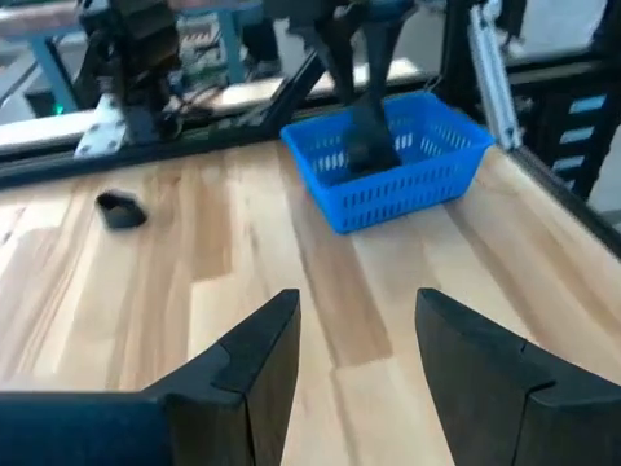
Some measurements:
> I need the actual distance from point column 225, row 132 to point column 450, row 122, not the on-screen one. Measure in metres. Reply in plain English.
Best guess: 0.246 m.
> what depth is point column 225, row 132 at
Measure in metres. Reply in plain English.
Around 0.478 m.
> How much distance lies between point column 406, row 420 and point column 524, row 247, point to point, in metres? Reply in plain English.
They're about 0.169 m apart.
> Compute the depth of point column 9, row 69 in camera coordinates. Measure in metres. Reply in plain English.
3.690 m or so.
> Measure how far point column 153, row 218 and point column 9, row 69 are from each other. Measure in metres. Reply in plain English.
approx 4.332 m
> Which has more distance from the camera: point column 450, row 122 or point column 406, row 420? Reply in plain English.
Point column 450, row 122, by depth.
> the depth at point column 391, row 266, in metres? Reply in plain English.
Roughly 0.320 m from the viewpoint.
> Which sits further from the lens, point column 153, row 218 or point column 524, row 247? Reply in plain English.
I'd go with point column 153, row 218.
